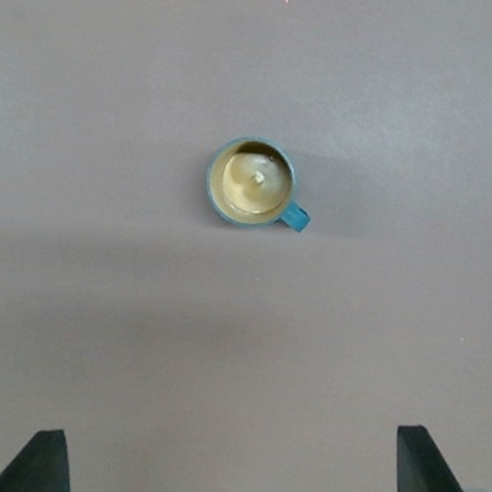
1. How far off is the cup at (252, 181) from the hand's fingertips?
Around 17.6 inches.
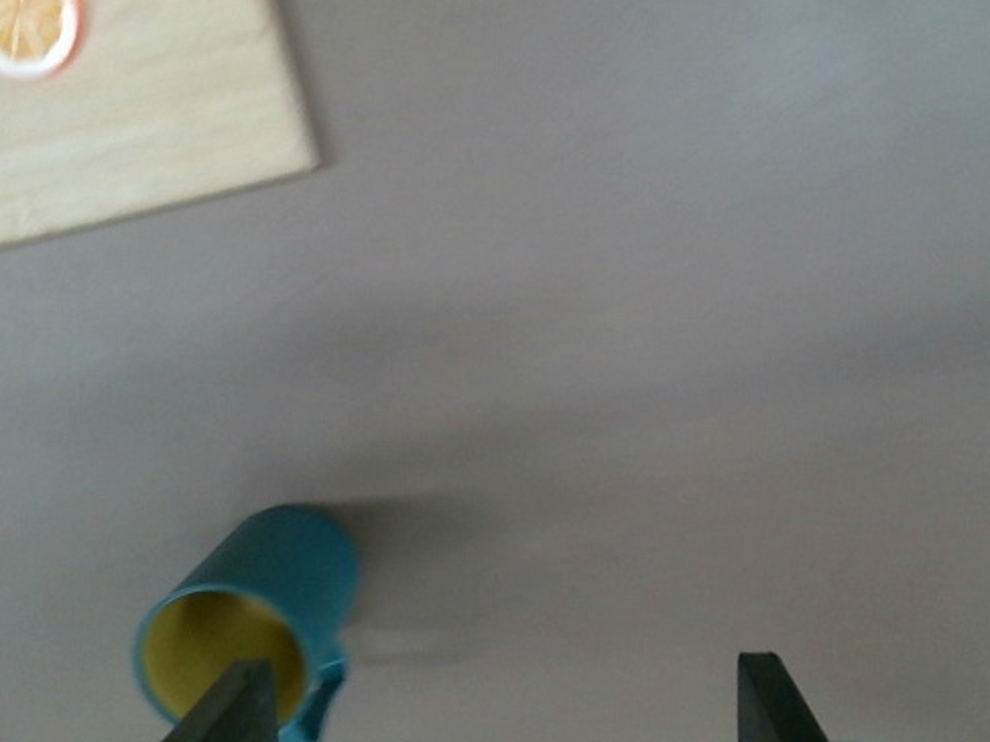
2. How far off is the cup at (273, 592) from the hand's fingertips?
Around 8.5 inches.
